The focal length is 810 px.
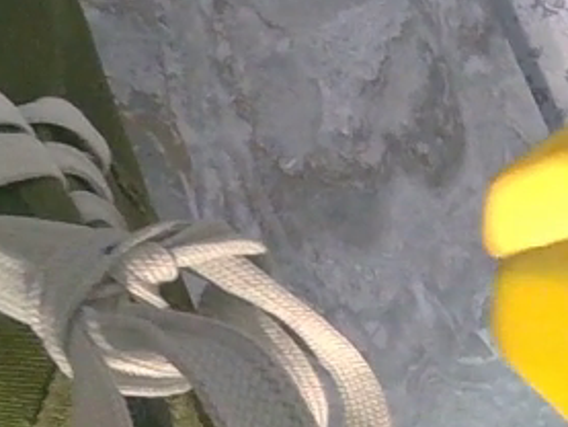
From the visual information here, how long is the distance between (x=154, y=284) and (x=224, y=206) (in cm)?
16.3

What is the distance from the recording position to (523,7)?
0.659 meters

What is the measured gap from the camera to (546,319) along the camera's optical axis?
0.352 ft

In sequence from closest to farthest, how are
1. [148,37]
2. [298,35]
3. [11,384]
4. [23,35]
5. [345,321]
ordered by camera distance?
[11,384]
[23,35]
[148,37]
[345,321]
[298,35]

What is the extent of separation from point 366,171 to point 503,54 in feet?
0.831

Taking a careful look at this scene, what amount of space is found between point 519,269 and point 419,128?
320 mm

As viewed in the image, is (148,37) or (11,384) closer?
(11,384)

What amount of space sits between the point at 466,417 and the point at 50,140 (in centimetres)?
26.6

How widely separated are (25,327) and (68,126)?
39 millimetres

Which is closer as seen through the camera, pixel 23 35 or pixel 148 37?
pixel 23 35

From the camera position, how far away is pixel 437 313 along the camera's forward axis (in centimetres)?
37.0

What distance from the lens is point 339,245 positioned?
327 millimetres

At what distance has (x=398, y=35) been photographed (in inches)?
17.58

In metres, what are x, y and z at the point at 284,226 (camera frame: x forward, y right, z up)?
(0.303, 0.000, -0.006)

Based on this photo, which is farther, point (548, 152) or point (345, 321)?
point (345, 321)

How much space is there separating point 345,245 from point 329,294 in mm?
29

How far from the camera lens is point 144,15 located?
0.937ft

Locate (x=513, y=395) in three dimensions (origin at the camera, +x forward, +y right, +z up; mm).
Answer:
(400, 116, -92)

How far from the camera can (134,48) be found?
0.274 m

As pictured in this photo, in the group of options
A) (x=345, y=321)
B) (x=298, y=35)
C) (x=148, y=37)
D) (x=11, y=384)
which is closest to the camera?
(x=11, y=384)

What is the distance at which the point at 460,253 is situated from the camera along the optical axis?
410 millimetres

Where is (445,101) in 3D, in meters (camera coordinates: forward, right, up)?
(0.464, 0.091, 0.062)

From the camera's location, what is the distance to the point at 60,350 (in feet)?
0.352
